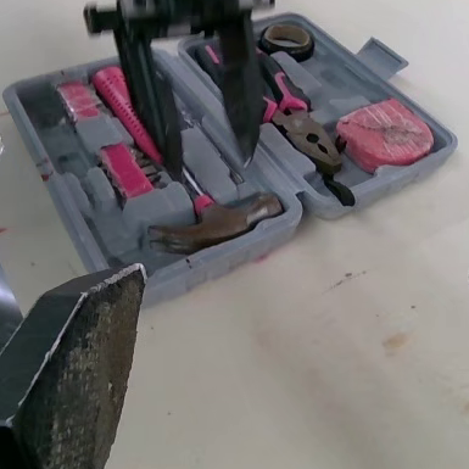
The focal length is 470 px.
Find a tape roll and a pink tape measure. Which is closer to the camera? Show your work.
Tape roll: pixel (289, 39), depth: about 39.0 cm
Pink tape measure: pixel (385, 133), depth: about 31.7 cm
Depths: 31.7 < 39.0
Answer: pink tape measure
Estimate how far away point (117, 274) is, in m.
0.089
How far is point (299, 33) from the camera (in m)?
0.389
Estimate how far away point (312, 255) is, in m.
0.271
